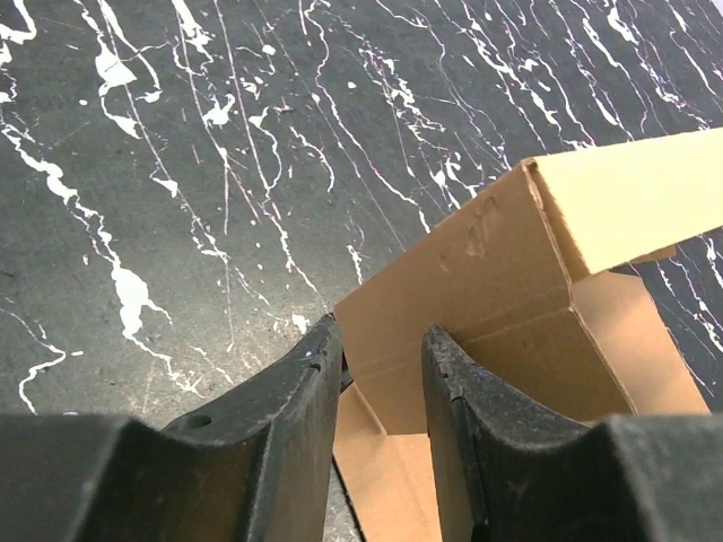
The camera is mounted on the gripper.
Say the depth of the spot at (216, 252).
21.6 cm
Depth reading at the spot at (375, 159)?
27.0 cm
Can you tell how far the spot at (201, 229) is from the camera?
21.7 cm
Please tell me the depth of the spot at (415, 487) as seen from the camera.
21.0 cm
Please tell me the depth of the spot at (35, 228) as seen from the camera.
19.1 cm
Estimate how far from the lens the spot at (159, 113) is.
22.9 cm
